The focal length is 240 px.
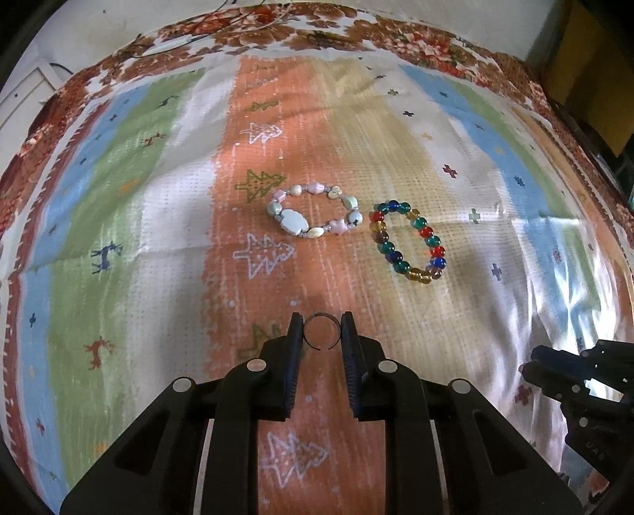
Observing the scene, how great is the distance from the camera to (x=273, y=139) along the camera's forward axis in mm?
216

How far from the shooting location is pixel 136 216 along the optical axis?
0.532ft

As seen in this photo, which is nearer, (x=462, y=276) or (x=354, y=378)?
(x=354, y=378)

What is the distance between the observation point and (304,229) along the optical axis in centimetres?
17.4

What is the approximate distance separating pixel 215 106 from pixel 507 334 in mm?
394

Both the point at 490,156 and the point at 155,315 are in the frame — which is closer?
the point at 155,315

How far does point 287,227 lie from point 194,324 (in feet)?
0.305

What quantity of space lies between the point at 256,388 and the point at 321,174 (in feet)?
0.576

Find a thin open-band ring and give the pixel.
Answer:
[322,332]

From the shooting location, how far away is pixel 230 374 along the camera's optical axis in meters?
0.071

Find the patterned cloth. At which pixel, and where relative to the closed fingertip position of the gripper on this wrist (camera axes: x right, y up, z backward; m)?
(159,238), offset (-0.126, 0.053, -0.029)

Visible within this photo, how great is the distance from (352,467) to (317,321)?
0.098 metres

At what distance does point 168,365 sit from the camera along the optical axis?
12.1cm

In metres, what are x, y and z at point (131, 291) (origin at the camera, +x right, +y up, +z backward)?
(-0.139, -0.022, -0.138)

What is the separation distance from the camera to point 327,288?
0.159 meters

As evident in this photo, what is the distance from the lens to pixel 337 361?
0.139 meters

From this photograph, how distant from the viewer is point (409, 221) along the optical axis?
18.5 cm

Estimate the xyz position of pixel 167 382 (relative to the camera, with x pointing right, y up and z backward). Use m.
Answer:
(-0.096, -0.075, -0.116)
